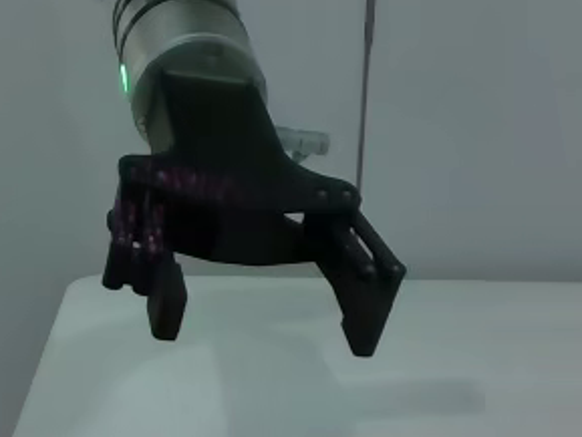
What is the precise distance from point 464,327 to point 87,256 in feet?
0.813

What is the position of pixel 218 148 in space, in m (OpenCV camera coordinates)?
(-0.028, -0.027, 0.471)

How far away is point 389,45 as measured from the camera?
0.774 metres

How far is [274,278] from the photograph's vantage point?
80.9 cm

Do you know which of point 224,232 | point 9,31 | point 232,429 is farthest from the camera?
point 9,31

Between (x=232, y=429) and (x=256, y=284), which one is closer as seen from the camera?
(x=232, y=429)

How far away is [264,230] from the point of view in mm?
465

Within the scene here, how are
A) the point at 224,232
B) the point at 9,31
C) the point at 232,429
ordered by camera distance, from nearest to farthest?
the point at 224,232 < the point at 232,429 < the point at 9,31

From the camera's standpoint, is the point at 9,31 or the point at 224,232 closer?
the point at 224,232

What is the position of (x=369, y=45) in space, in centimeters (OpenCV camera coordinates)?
(4.8, -10.8, 77.2)

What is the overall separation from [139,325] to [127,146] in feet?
0.425

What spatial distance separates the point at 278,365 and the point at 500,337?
14.8cm

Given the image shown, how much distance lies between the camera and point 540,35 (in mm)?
788

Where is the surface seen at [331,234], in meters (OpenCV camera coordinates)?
(0.016, 0.006, 0.474)

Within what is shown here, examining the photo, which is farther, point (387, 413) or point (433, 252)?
point (433, 252)

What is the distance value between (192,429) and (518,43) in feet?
1.142

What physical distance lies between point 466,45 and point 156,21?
0.988ft

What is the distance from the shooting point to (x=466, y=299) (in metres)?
0.797

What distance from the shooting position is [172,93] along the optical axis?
0.490 meters

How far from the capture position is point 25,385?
0.825 metres

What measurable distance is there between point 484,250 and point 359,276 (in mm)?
386

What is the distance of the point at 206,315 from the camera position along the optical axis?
0.733 m

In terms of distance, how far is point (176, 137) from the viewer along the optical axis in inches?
18.47
